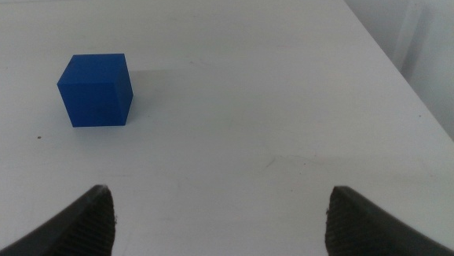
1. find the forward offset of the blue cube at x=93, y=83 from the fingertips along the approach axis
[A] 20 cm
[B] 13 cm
A
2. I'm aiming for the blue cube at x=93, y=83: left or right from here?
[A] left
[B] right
A
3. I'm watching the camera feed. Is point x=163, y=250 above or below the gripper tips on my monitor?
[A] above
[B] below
B
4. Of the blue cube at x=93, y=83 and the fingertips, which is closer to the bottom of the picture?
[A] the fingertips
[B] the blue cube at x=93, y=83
A
